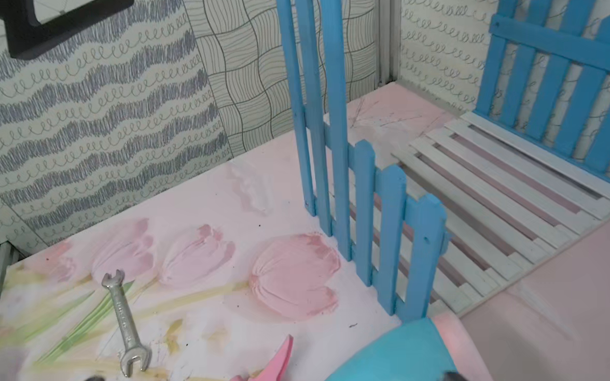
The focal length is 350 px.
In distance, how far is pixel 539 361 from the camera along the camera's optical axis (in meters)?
0.30

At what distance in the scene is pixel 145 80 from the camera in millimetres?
495

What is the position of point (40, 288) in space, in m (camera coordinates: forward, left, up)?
(0.444, 0.367, -0.127)

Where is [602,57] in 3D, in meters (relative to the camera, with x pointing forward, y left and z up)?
(0.390, -0.299, 0.126)

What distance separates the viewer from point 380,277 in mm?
336

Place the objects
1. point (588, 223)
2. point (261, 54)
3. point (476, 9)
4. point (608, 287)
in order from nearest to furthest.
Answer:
point (608, 287) → point (588, 223) → point (476, 9) → point (261, 54)

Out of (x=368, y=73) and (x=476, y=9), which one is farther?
(x=368, y=73)

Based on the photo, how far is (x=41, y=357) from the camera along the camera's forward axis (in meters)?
0.37

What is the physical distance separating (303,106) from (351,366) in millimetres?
228

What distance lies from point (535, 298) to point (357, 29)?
478 mm

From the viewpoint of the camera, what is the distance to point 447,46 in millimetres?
570

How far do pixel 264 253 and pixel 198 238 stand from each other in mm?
102

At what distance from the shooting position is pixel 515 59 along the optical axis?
0.47 metres

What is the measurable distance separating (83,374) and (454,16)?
648mm

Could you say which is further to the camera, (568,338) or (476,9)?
(476,9)

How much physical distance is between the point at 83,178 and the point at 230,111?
0.854 ft

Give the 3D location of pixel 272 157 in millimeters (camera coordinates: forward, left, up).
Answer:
(563, 55, 50)

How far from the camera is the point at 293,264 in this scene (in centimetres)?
41.6

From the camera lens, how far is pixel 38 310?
16.49 inches

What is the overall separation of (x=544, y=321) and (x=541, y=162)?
219 millimetres

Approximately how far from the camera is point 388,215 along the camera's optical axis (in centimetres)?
27.7

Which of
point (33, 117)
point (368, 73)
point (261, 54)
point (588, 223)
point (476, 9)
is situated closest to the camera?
point (588, 223)

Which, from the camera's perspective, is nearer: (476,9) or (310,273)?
(310,273)
